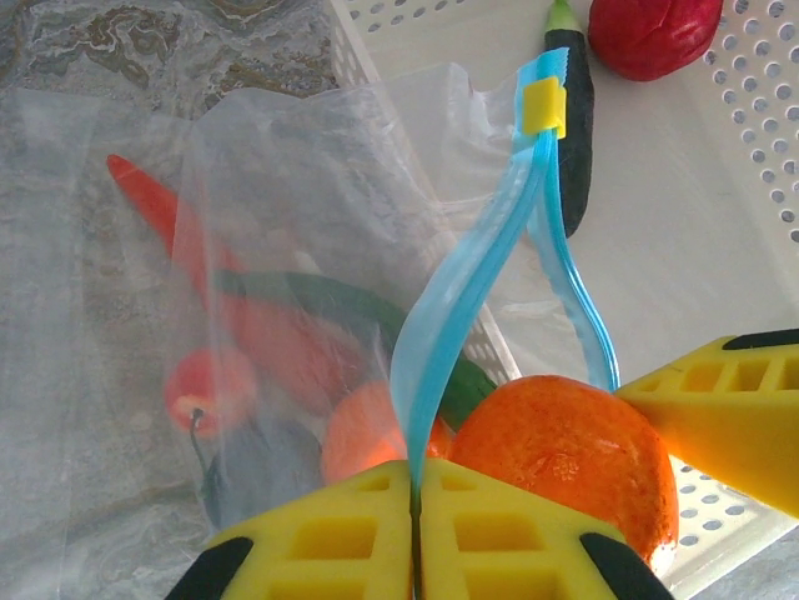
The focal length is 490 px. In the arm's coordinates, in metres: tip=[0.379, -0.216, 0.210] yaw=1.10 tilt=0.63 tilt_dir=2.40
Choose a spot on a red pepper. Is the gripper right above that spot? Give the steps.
Red pepper: pixel (644, 40)
Going straight down, the gripper lands at: (354, 418)
Offset right in the image ~ 0.164 m
Offset up in the image ~ 0.213 m
Image right, in the arm's axes = (cos(yaw), sin(yaw)) = (cos(1.10), sin(1.10)) = (0.454, 0.891)
Image up, in the arm's axes = (-sin(yaw), cos(yaw)) = (-0.891, 0.454)
Move = offset right * image right + offset up * image up = 0.164 * (0.454, 0.891) + 0.213 * (-0.891, 0.454) = (-0.115, 0.243) m
New position = tip + move = (0.379, -0.216) + (-0.115, 0.243) = (0.264, 0.027) m
Length of the move = sqrt((-0.115)**2 + 0.243**2) = 0.269 m
Lined up (within 0.02 m)? 0.269 >= 0.02, so no
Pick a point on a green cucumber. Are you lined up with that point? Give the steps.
Green cucumber: pixel (333, 300)
Going straight down, the gripper lands at: (354, 418)
Offset right in the image ~ -0.011 m
Offset up in the image ~ 0.062 m
Image right, in the arm's axes = (cos(yaw), sin(yaw)) = (cos(1.10), sin(1.10)) = (0.454, 0.891)
Image up, in the arm's axes = (-sin(yaw), cos(yaw)) = (-0.891, 0.454)
Move = offset right * image right + offset up * image up = -0.011 * (0.454, 0.891) + 0.062 * (-0.891, 0.454) = (-0.060, 0.018) m
New position = tip + move = (0.379, -0.216) + (-0.060, 0.018) = (0.319, -0.198) m
Length of the move = sqrt((-0.060)**2 + 0.018**2) = 0.063 m
Lined up (within 0.02 m)? 0.063 >= 0.02, so no
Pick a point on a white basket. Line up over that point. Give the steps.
White basket: pixel (700, 169)
Going straight down, the gripper lands at: (354, 418)
Offset right in the image ~ 0.238 m
Offset up in the image ~ 0.160 m
Image right, in the arm's axes = (cos(yaw), sin(yaw)) = (cos(1.10), sin(1.10)) = (0.454, 0.891)
Image up, in the arm's axes = (-sin(yaw), cos(yaw)) = (-0.891, 0.454)
Move = offset right * image right + offset up * image up = 0.238 * (0.454, 0.891) + 0.160 * (-0.891, 0.454) = (-0.035, 0.285) m
New position = tip + move = (0.379, -0.216) + (-0.035, 0.285) = (0.344, 0.069) m
Length of the move = sqrt((-0.035)**2 + 0.285**2) = 0.287 m
Lined up before the move (within 0.02 m)? 0.287 >= 0.02, so no
